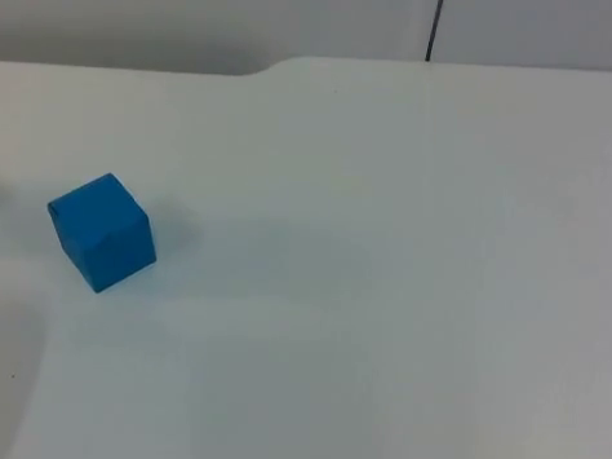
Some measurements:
Question: Check whether the width of the blue cube is under 10 centimeters.
Answer: yep

